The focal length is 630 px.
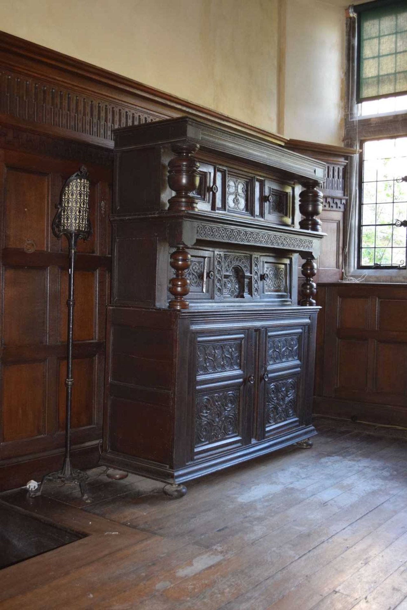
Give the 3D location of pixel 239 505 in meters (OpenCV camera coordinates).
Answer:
(0.20, 1.14, 3.56)

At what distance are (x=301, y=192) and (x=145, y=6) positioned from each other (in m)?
1.82

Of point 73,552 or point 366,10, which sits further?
point 366,10

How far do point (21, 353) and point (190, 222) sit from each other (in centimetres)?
127

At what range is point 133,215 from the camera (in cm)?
387

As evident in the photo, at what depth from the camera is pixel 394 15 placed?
6199 mm

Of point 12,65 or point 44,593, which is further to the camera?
point 12,65

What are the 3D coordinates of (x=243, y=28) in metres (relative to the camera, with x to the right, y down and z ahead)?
(0.35, -2.42, 5.48)

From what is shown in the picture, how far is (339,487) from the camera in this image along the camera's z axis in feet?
12.9

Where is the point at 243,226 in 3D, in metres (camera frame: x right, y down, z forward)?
(0.26, -0.52, 4.11)

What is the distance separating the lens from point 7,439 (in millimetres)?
3672

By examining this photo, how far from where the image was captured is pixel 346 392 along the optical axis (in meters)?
5.92

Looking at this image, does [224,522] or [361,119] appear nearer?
[224,522]

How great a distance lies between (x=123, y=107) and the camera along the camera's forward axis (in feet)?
13.9

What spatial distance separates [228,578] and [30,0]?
3308 millimetres

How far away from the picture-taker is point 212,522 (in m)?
3.29

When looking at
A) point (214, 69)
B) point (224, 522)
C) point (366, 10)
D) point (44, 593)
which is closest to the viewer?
point (44, 593)

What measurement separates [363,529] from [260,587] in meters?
0.91

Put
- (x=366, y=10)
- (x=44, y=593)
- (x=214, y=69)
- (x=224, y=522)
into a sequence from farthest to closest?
(x=366, y=10) > (x=214, y=69) > (x=224, y=522) > (x=44, y=593)

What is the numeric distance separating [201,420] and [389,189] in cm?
354

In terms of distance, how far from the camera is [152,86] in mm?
4426

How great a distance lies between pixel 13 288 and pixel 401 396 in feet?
11.9

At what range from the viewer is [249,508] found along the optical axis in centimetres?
352
